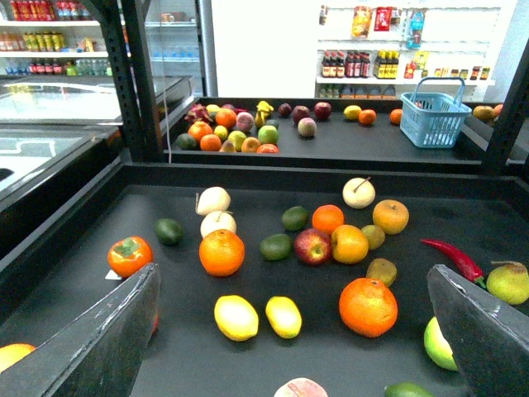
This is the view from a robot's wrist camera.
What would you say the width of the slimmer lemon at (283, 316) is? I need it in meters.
0.06 meters.
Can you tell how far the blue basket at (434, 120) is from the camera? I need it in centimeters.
143 centimeters.
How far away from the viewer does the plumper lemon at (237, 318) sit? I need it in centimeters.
57 centimeters.
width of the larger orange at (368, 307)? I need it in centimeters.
10 centimeters.
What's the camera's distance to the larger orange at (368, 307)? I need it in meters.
0.55 meters.
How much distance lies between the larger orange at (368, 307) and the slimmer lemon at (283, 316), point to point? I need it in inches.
6 inches.
